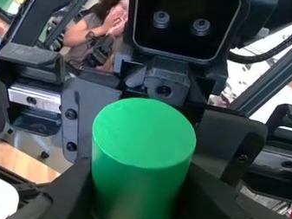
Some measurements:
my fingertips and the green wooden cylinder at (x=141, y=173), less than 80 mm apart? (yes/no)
Yes
